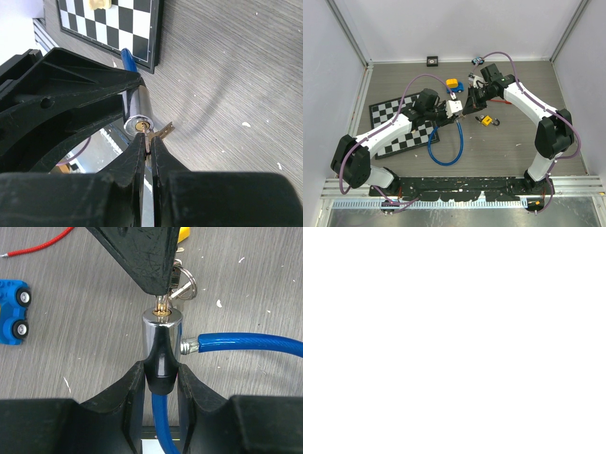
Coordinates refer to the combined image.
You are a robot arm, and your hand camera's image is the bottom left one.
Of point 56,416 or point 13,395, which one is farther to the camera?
point 13,395

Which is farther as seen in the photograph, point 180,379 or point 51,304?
point 51,304

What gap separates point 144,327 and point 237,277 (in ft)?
0.65

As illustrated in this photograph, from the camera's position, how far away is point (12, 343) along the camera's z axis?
305 millimetres

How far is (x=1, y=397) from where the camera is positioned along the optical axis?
0.33m

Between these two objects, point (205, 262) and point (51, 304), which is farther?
point (51, 304)

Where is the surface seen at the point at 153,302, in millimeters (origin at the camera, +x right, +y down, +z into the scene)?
(3, -52, 283)

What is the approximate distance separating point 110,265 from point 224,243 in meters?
0.16

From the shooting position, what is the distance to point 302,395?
0.24 meters

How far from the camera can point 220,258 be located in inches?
10.55

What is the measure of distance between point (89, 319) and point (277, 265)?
264 mm

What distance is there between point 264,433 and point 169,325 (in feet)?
0.29

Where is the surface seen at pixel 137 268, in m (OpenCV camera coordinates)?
(-0.007, -0.035, 0.099)

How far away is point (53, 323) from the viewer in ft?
1.03

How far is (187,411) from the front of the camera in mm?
76

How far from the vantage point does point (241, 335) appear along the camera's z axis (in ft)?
0.45

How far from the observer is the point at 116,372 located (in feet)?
0.95
